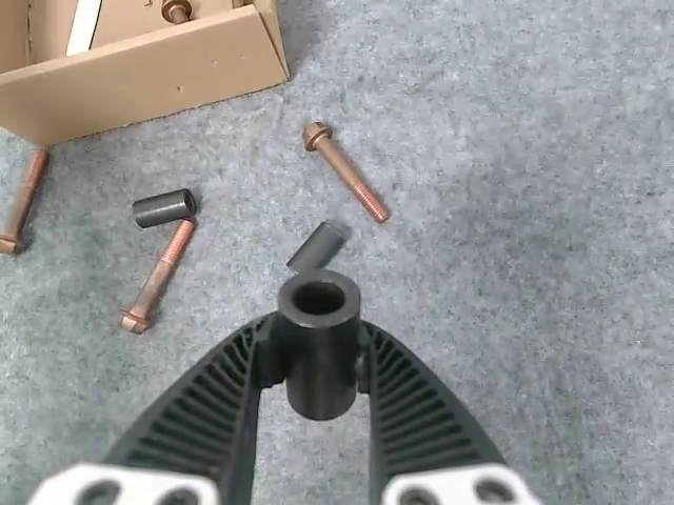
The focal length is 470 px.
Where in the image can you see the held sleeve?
(318, 363)

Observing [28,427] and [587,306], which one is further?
[28,427]

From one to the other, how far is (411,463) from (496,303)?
0.661 feet

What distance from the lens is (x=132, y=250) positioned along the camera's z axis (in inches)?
12.08

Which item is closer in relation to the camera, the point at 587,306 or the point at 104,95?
the point at 587,306

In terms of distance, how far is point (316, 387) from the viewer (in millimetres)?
123

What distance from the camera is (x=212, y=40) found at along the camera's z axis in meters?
0.267

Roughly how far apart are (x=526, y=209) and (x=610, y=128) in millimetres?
72

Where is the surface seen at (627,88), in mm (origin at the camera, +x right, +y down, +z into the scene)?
(170, -100, 290)

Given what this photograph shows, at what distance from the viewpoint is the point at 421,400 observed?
99 mm

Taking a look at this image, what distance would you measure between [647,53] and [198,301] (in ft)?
1.041

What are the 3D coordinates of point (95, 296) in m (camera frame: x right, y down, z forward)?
(-0.160, 0.027, 0.303)

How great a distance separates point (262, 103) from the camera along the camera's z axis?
32.1cm

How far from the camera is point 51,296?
30.7 centimetres

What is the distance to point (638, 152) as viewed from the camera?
0.280 metres

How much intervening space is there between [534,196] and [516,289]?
58 millimetres

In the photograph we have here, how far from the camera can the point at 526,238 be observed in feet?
0.907

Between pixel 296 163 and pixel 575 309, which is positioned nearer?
pixel 575 309
